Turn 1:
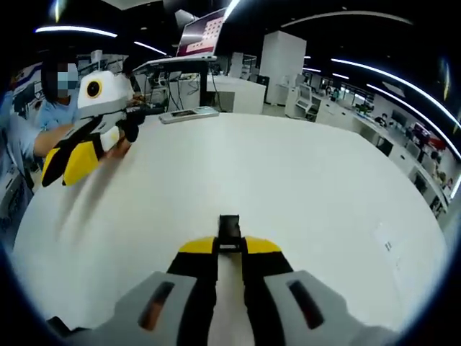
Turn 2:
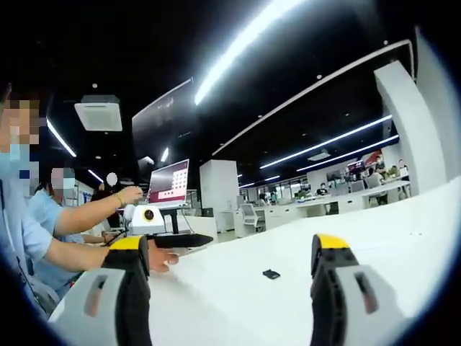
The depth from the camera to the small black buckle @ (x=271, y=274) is 25.8 cm.
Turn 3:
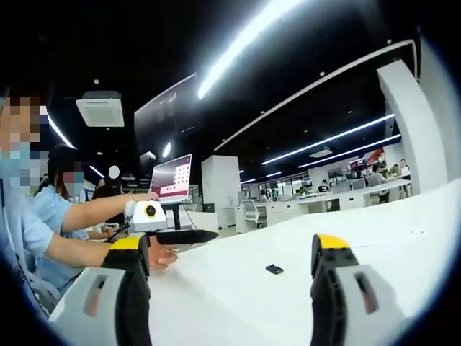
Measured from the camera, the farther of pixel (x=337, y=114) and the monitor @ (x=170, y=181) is pixel (x=337, y=114).
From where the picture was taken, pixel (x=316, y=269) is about 6.7 cm away.
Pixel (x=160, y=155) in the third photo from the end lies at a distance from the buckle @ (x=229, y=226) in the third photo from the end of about 17.0 cm.
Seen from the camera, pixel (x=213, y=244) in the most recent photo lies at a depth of 52.9 cm.
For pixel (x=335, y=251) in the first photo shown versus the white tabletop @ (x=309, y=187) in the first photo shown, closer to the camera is pixel (x=335, y=251) in the first photo shown.
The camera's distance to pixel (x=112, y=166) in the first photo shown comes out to 20.0 cm.
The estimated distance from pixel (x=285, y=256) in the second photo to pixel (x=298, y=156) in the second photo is 535.4 cm.
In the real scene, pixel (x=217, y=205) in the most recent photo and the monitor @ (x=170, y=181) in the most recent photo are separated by 419.6 cm, point to point.
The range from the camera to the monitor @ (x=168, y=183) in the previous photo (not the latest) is 82.3 cm.
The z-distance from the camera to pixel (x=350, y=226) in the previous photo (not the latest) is 42.2 cm.
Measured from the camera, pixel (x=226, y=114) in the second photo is 317.0 cm away.
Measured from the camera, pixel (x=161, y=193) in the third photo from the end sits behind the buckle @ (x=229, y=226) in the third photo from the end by 3.2 cm.
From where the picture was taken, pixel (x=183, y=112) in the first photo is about 39.7 cm away.
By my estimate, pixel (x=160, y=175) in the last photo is 88.3 cm from the camera.
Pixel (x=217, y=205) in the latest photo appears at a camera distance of 487.7 cm.
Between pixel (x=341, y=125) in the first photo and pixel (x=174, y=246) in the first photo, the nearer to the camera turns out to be pixel (x=174, y=246) in the first photo.
